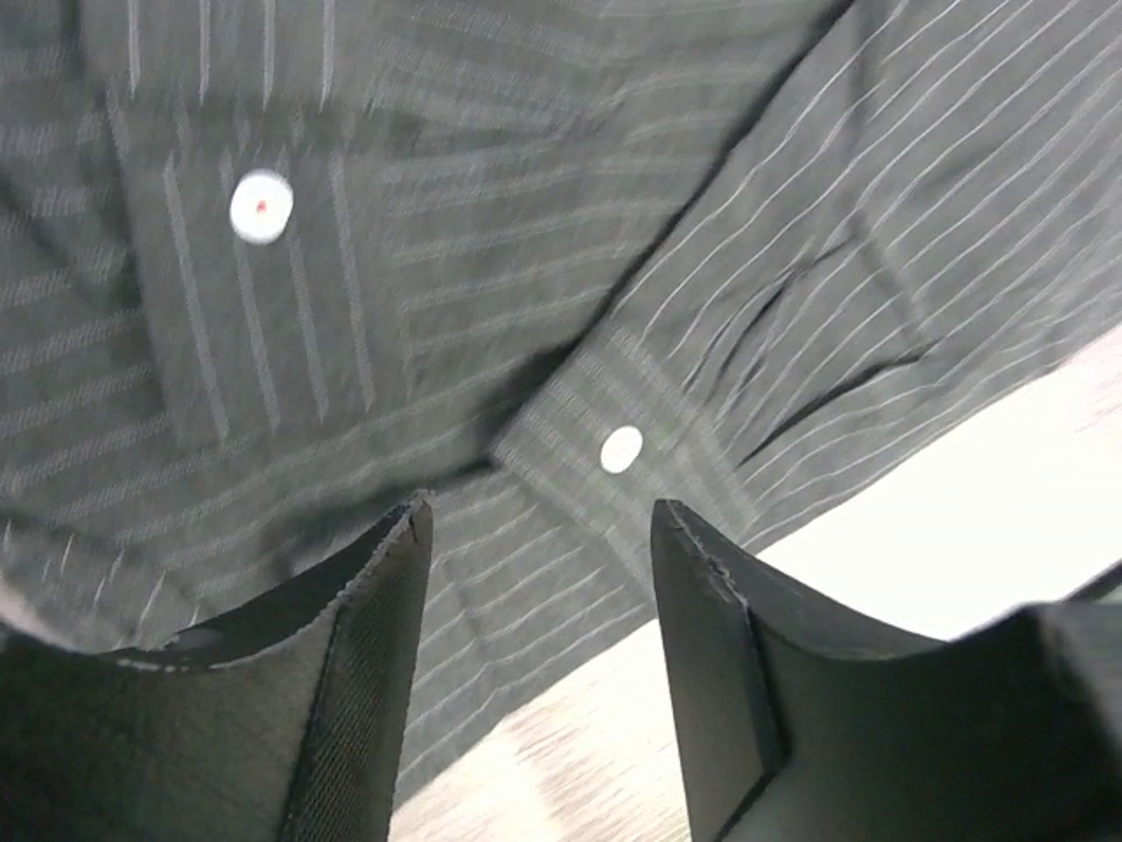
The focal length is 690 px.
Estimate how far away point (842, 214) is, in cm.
22.5
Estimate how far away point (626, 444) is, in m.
0.213
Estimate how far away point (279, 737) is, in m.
0.064
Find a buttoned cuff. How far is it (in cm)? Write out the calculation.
Location: (619, 448)
Opposite edges: (582, 529), (696, 406)
Size in the image = √((696 − 582)² + (529 − 406)²) = 168 px
True size ≈ 5.4 cm
Depth = focal length × true size ÷ size in the image = 690 × 5.4 ÷ 168 = 22.2 cm
